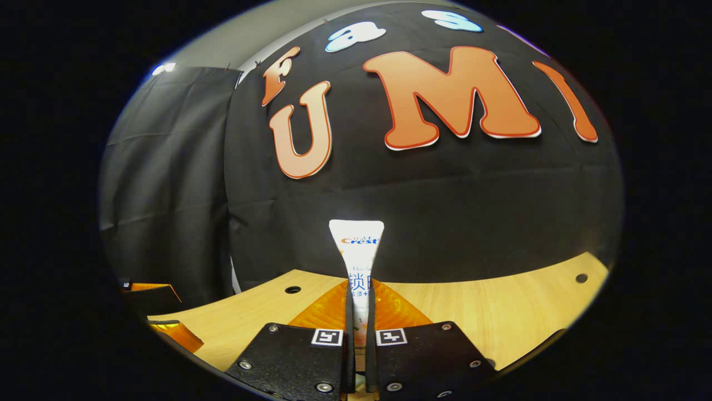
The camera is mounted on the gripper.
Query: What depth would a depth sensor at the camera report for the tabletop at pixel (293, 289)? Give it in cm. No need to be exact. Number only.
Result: 49
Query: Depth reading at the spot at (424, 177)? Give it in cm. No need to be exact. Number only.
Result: 35
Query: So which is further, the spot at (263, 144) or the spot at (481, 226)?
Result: spot at (263, 144)
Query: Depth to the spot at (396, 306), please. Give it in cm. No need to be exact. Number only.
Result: 9
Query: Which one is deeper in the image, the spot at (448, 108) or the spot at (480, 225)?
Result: spot at (480, 225)
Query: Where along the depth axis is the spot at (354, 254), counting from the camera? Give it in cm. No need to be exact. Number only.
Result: 15
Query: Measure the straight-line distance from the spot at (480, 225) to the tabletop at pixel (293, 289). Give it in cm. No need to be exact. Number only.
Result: 57
